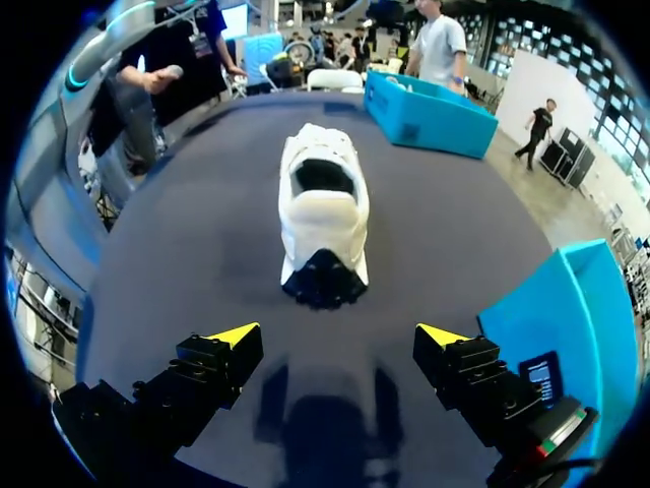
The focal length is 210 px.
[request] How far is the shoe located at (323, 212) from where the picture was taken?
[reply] 14.8 cm.
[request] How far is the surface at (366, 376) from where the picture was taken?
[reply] 17.8 cm.
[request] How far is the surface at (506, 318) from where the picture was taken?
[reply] 16.8 cm.
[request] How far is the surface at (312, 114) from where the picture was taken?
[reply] 55.2 cm.
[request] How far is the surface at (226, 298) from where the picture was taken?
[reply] 21.4 cm.
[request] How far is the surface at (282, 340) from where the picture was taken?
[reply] 19.5 cm.
